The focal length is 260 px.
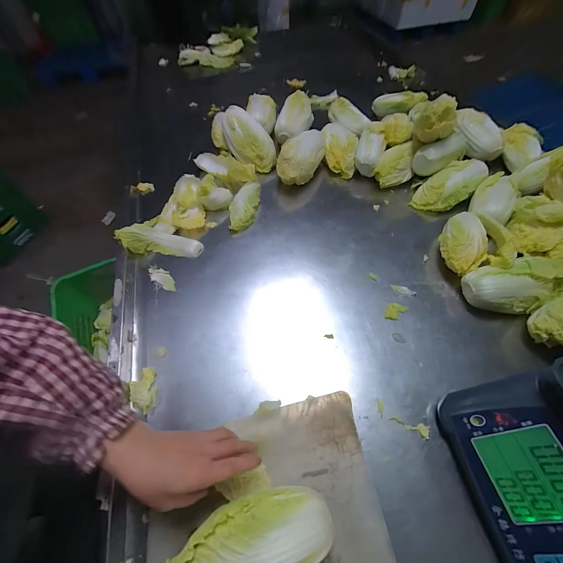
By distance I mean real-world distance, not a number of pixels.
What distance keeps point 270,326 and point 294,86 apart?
1068 mm

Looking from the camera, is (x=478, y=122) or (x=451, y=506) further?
(x=478, y=122)

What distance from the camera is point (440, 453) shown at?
0.379m

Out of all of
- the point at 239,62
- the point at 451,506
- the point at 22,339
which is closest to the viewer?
the point at 22,339

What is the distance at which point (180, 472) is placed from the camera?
27.2cm

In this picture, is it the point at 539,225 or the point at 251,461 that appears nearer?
the point at 251,461

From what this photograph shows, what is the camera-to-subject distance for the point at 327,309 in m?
0.505

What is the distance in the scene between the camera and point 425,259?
1.883 feet

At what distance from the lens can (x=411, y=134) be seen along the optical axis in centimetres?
70.7

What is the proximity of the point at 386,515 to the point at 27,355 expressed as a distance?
0.457 metres

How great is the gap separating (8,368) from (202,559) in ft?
0.903

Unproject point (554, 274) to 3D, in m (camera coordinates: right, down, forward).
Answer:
(0.475, -0.012, 0.459)

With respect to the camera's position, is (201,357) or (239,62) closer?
(201,357)

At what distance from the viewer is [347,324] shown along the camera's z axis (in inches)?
19.32

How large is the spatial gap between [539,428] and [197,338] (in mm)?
504

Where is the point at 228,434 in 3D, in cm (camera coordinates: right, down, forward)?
(-6.8, 19.5, 33.7)

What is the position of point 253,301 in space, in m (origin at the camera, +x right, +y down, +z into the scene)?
(-0.056, 0.040, 0.525)

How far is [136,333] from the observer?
503 mm

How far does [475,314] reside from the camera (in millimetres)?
505

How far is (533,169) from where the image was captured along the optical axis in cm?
61.5

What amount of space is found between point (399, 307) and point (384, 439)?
23.3cm

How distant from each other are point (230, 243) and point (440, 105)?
1.826 feet

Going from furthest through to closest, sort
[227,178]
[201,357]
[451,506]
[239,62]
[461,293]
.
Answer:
[239,62], [227,178], [461,293], [201,357], [451,506]
